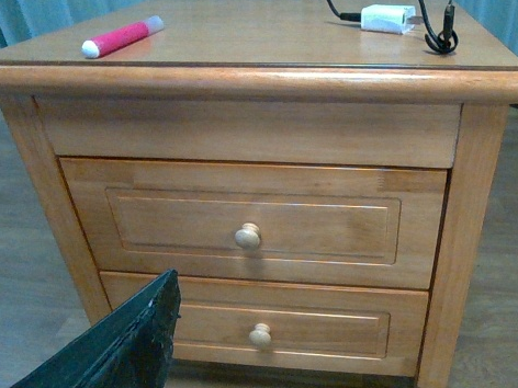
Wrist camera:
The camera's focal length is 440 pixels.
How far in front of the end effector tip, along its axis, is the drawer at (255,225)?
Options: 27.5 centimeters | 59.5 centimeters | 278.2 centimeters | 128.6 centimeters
27.5 centimeters
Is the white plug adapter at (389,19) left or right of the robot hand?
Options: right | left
right
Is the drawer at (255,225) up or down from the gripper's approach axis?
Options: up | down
down
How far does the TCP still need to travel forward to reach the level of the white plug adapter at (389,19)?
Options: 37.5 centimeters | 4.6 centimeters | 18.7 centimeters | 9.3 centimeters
37.5 centimeters
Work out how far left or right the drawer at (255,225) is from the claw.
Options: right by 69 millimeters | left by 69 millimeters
left by 69 millimeters
